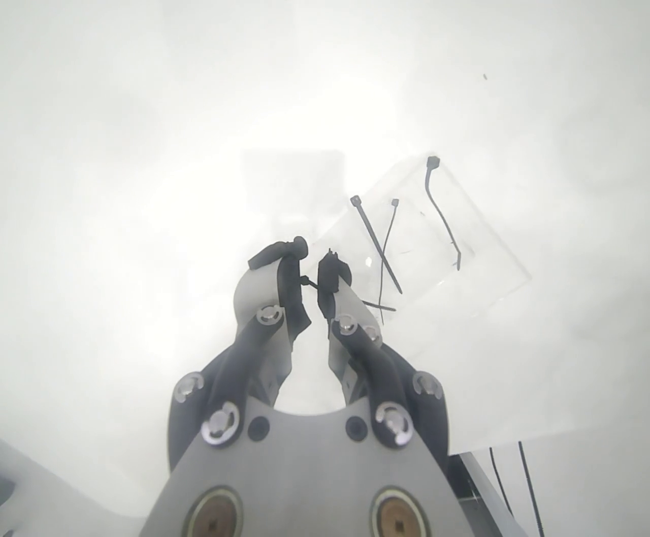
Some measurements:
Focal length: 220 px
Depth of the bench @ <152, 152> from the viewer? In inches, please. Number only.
6.1
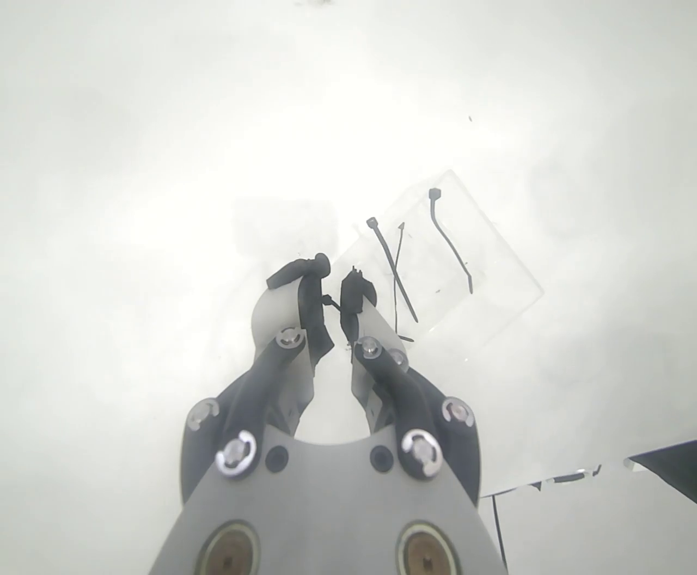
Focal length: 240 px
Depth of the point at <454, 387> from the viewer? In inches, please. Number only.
8.2
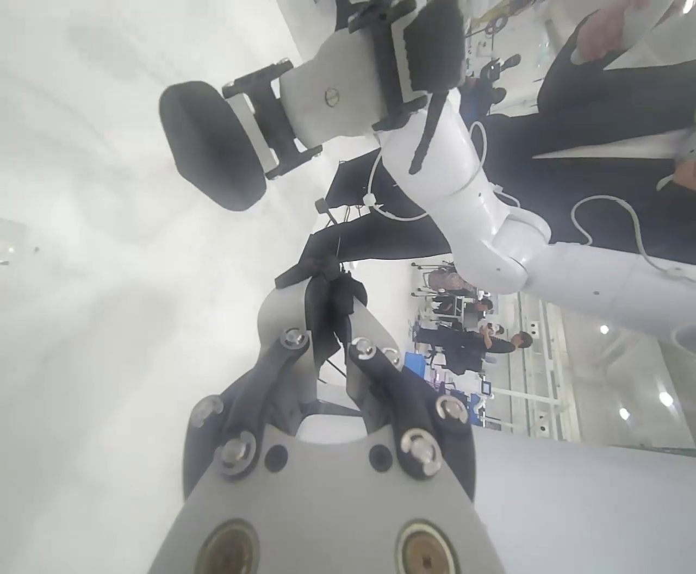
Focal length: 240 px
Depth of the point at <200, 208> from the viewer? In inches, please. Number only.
10.3
